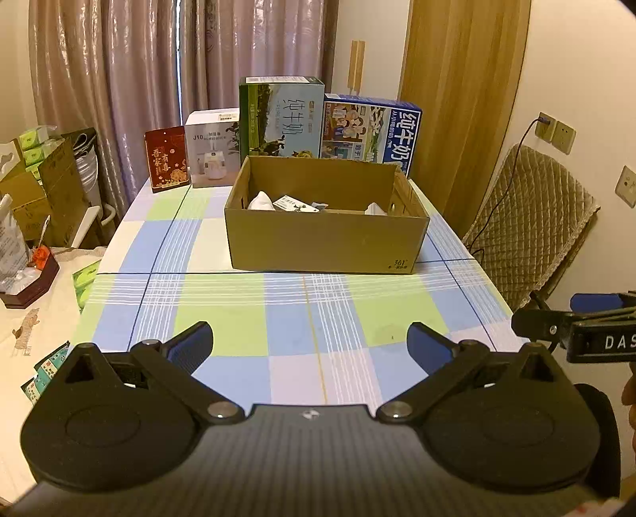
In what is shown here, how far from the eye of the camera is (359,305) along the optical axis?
48.1 centimetres

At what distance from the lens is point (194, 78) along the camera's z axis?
4.163 ft

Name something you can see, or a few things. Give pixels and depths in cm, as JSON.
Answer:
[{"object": "green milk carton", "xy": [280, 117], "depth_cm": 65.4}, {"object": "white appliance box", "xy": [213, 148], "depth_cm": 67.2}, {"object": "red packet", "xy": [167, 158], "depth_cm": 66.7}, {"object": "checked tablecloth", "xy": [223, 330], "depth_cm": 42.2}, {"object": "open cardboard box", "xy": [324, 243], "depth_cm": 48.5}, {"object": "blue milk carton", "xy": [372, 129], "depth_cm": 74.0}]

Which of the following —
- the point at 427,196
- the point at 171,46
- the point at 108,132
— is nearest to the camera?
the point at 427,196

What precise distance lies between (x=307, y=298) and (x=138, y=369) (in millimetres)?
416

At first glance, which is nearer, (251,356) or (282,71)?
(251,356)

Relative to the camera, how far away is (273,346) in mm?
409

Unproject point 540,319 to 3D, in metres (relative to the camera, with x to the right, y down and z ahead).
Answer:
(0.145, 0.043, 0.142)

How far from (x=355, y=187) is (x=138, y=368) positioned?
0.617 meters

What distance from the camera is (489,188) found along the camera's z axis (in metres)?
1.037

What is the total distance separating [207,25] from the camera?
3.619ft

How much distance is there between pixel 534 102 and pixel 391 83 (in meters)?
0.538

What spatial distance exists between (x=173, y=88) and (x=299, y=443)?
65.61 inches

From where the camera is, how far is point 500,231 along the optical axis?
920 millimetres

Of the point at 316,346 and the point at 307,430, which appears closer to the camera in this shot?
the point at 307,430

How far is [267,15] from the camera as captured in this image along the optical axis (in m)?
1.113

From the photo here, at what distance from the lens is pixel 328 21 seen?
1.192m

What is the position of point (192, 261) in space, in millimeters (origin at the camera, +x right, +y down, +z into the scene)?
(-222, 18, 530)
